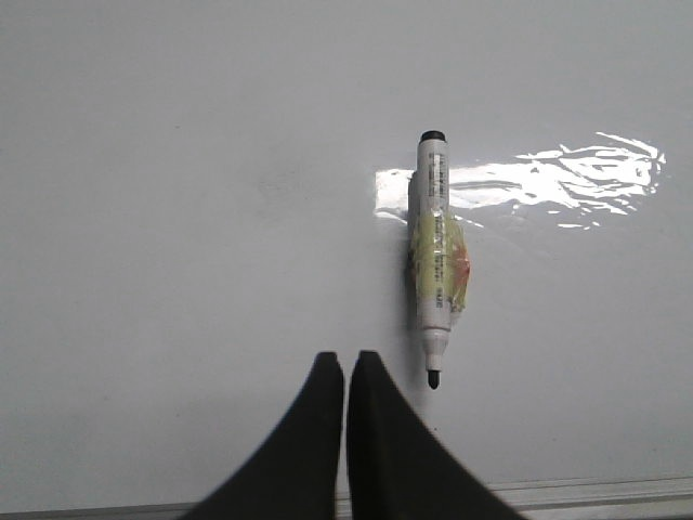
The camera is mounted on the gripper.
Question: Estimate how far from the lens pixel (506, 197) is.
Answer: Roughly 319 mm from the viewpoint.

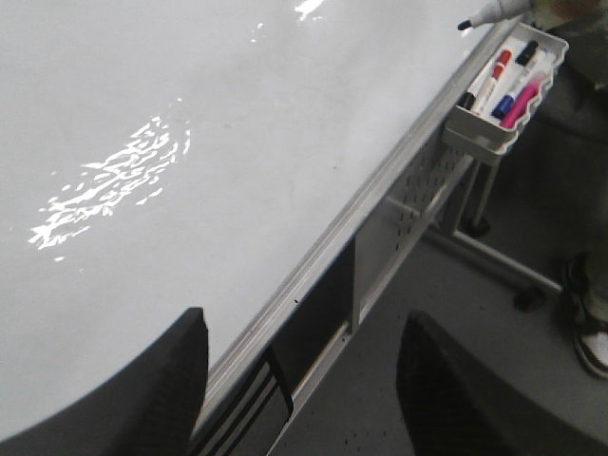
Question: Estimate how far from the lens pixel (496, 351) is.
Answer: Roughly 1114 mm from the viewpoint.

